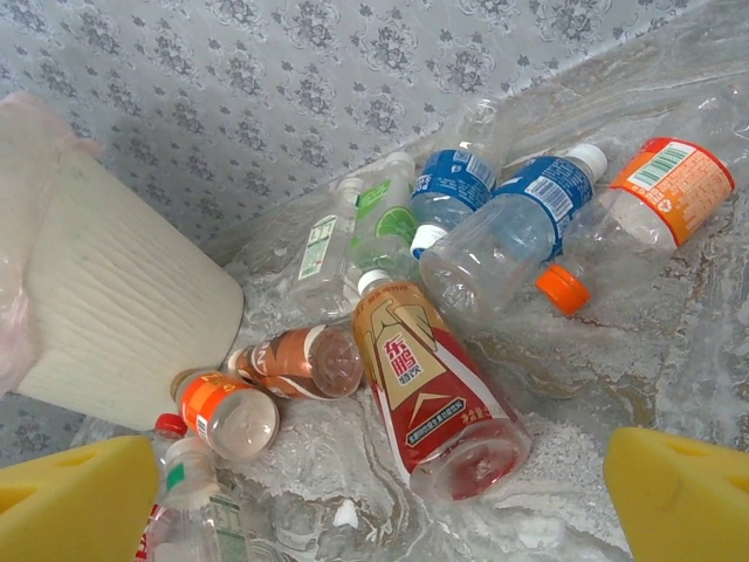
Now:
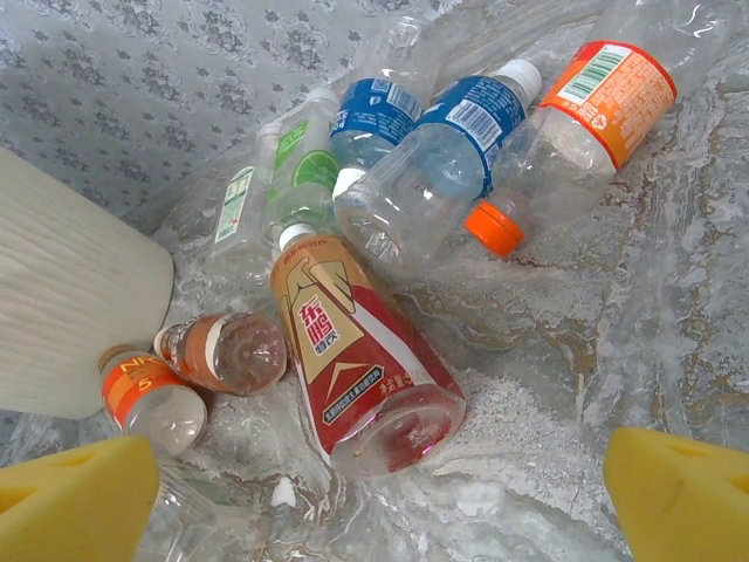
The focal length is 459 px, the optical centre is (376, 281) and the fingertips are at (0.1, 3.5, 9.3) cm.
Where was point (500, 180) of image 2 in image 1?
[570, 247]
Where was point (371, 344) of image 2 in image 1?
[453, 379]
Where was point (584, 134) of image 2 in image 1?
[650, 214]
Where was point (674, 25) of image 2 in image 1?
[732, 129]
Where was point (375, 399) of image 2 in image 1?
[457, 427]
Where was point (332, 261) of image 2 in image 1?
[414, 305]
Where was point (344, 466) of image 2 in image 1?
[422, 486]
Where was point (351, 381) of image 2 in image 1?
[434, 409]
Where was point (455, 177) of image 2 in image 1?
[531, 241]
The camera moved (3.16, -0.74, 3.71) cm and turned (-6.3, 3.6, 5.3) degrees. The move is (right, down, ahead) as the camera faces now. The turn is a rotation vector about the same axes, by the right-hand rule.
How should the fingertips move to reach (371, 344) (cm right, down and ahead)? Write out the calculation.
Same point in image 1: (453, 379)
Lens distortion: small
Without the rotation = (453, 379) rotated by (6.3, -3.6, -5.3) degrees = (429, 321)
Parallax in x = 429 - 371 = 58 px
Pixels from centre = 429 - 376 = 53 px
Depth = (focal length · move right - pixels from centre · move ahead) / parallax = (459 · 3.16 - 53 · 3.71) / 58 = (1450.44 - 196.63) / 58 = 1253.81 / 58 = 21.6 cm
Right of the camera = (x - centre x) · depth / focal length = (371 - 376) · 21.6 / 459 = -0.2 cm
Down from the camera = (y - centre y) · depth / focal length = (344 - 281) · 21.6 / 459 = 3.0 cm
From the fingertips = (right, down, depth) - fingertips = (-0.2, 3.0, 21.6) - (0.1, 3.5, 9.3) = (-0.3, -0.5, 12.3) cm
If I closed now, would that point be between the fingertips? no
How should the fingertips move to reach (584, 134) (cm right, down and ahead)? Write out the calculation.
Same point in image 1: (650, 214)
Lens distortion: small, but the shift is too small to rely on once the turn is undone
Estimated depth ≈ 21.5 cm
Right of the camera ≈ 9.9 cm
Down from the camera ≈ -7.0 cm
From the fingertips = (right, down, depth) - fingertips = (9.9, -7.0, 21.5) - (0.1, 3.5, 9.3) = (9.8, -10.5, 12.2) cm
If I closed now, would that point be between the fingertips? no
